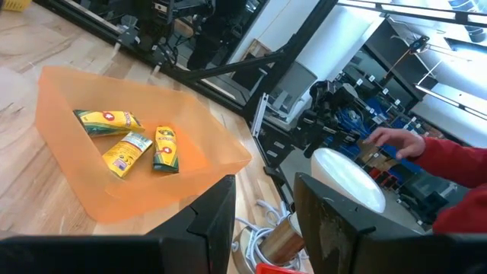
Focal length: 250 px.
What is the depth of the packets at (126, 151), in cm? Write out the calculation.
Actual size ≈ 3.4 cm
Edges: (117, 143), (136, 160)
Apparent size = √((136 - 117)² + (160 - 143)²) = 25 px
Depth = focal length · actual size / apparent size = 250 · 3.4 / 25 = 34.0 cm
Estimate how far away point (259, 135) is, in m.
0.847
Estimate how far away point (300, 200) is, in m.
0.094
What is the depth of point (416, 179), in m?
4.032
